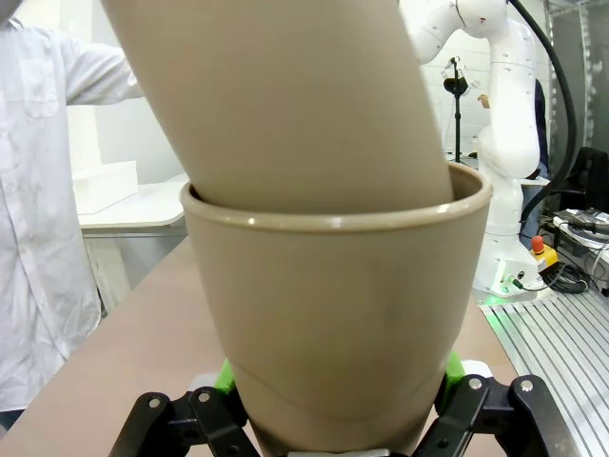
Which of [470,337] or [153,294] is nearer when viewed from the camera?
[470,337]

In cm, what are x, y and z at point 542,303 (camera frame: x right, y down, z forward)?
(58.8, 17.1, 70.0)

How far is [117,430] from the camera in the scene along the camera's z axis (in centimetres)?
29.0

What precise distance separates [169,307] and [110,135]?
1.73 meters

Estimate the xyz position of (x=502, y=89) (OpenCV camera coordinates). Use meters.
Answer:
(0.417, -0.305, 0.599)

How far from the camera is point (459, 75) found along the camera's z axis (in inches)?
68.22

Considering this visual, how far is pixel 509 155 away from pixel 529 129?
0.08 metres

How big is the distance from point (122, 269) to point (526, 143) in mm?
2137

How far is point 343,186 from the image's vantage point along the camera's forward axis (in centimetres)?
6.4

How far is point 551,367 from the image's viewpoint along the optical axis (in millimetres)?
495

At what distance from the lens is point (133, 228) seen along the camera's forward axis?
3.462 feet

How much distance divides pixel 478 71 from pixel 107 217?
3.44 m

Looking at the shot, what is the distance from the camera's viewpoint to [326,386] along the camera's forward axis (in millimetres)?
74

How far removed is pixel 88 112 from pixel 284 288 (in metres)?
2.11

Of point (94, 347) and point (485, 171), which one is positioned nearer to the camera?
point (94, 347)

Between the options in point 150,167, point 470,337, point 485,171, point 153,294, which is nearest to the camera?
point 470,337

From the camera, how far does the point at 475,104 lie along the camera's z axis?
2.88 meters

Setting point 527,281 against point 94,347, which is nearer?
point 94,347

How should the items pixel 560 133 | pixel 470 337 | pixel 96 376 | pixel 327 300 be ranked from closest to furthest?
pixel 327 300, pixel 96 376, pixel 470 337, pixel 560 133

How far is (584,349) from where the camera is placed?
513mm

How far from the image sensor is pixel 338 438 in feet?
0.28

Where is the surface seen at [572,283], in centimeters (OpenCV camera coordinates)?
(73.8, 13.5, 74.3)

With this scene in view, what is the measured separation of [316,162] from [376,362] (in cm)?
4.4
